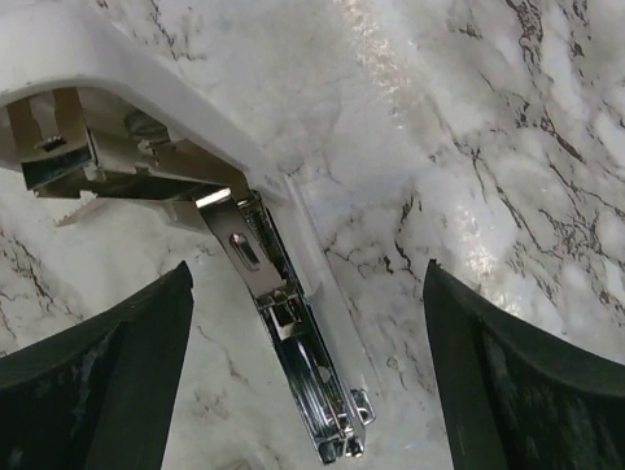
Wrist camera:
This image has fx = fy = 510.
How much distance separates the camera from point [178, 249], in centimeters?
around 19.3 cm
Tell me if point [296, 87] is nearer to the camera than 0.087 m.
no
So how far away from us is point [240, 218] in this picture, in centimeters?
around 14.1 cm
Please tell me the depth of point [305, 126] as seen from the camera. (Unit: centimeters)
around 18.0 cm
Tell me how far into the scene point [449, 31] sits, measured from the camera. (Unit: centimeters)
around 16.8 cm
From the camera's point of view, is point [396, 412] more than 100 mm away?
yes
